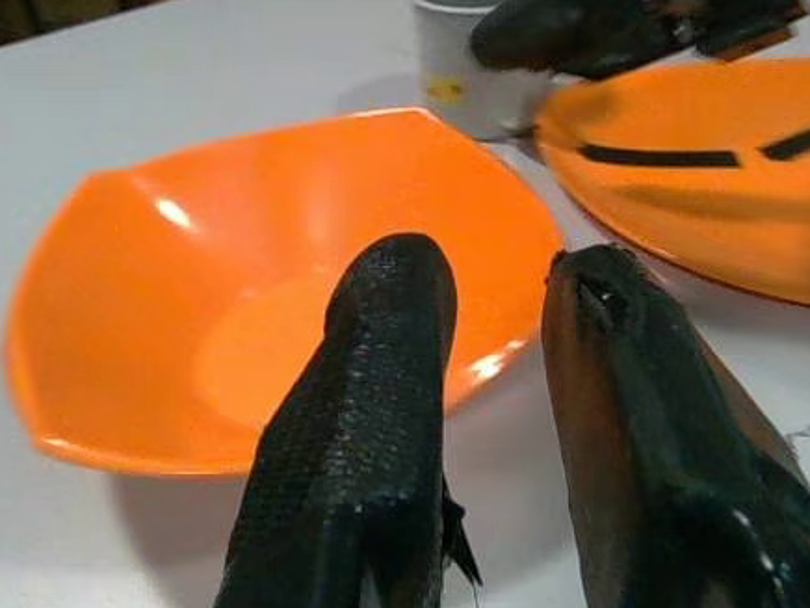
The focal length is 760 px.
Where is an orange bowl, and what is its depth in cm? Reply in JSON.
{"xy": [281, 300], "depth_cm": 32.4}
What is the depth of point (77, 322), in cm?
26.7
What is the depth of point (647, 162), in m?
0.396
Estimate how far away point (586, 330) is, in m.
0.078
